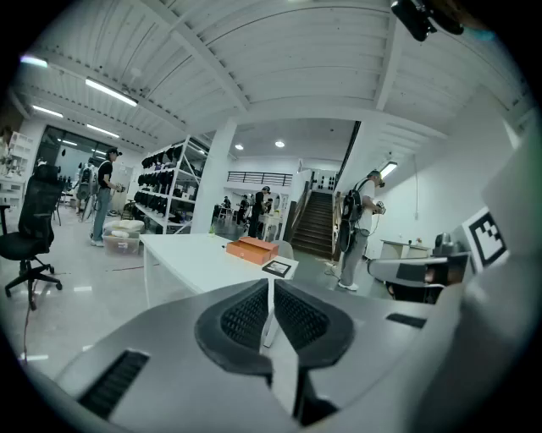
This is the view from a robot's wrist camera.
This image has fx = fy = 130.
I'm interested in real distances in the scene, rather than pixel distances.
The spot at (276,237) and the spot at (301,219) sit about 1.39 m from each other.
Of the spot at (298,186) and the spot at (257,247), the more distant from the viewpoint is the spot at (298,186).
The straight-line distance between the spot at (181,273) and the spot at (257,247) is 0.48 m.
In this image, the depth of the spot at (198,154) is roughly 1.99 m.
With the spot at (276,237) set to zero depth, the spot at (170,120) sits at -1.85 m.
